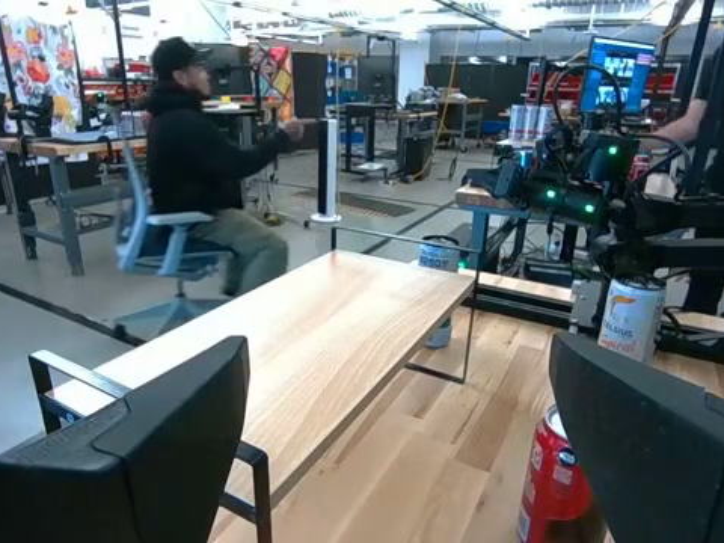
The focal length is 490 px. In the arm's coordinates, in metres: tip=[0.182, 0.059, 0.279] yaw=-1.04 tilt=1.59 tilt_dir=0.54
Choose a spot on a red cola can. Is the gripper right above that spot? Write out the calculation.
Red cola can: at (560, 519)
Spot straight below the gripper: below the picture
Offset right in the picture ≈ 0.151 m
Offset up in the picture ≈ 0.188 m
Picture right, in the arm's axes = (cos(yaw), sin(yaw)) = (cos(-1.04), sin(-1.04)) = (0.506, -0.862)
Picture up, in the arm's axes = (-sin(yaw), cos(yaw)) = (0.862, 0.506)
Move = offset right × picture right + offset up × picture up = 0.151 × (0.506, -0.862) + 0.188 × (0.862, 0.506) = (0.238, -0.035) m
Target = tip + move = (0.182, 0.059) + (0.238, -0.035) = (0.420, 0.024) m
Distance to move = √(0.238² + (-0.035)²) = 0.241 m
Lined up (within 0.02 m)? 0.241 ≥ 0.02, so no
